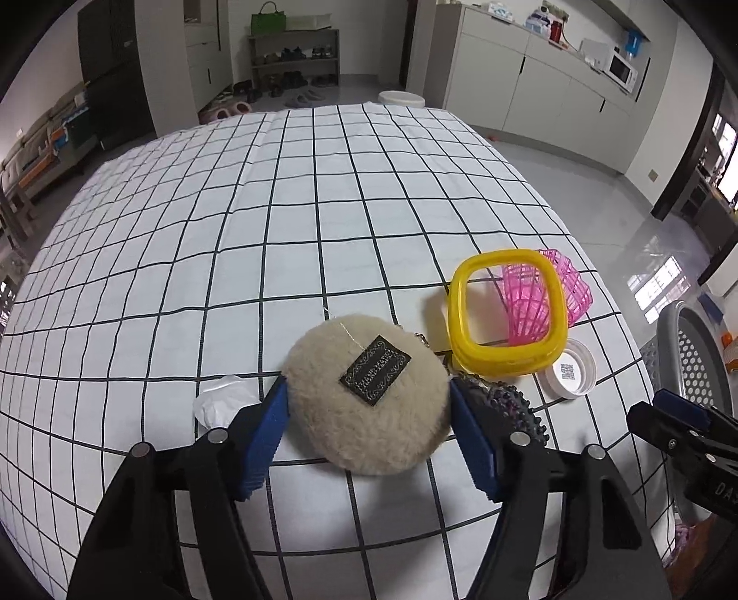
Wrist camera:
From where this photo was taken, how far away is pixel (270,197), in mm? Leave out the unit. 220
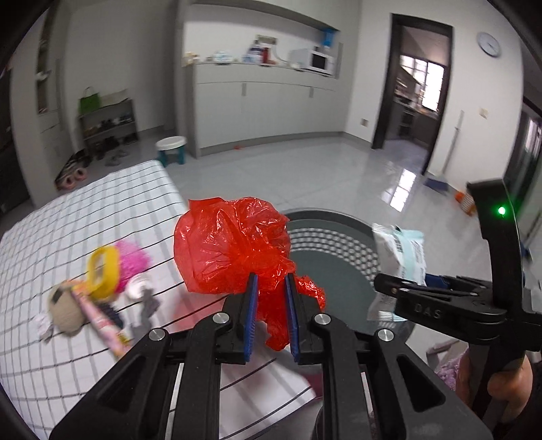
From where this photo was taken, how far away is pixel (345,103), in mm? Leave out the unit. 2266
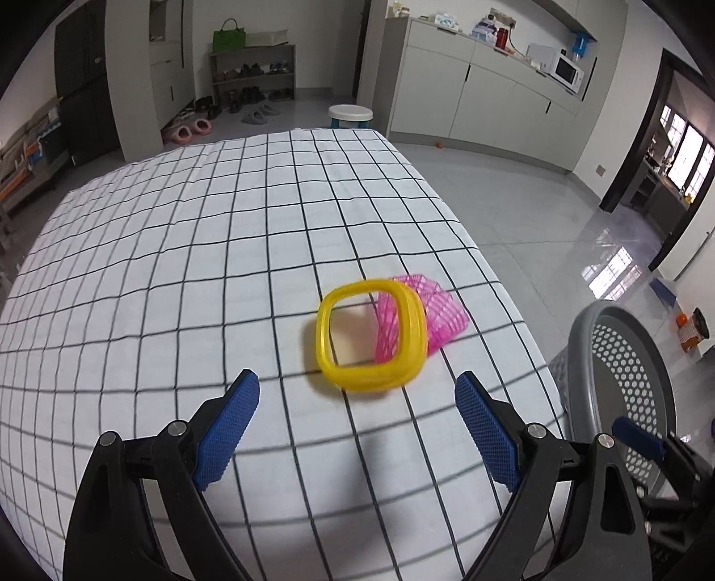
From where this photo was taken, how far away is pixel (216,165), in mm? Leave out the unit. 326
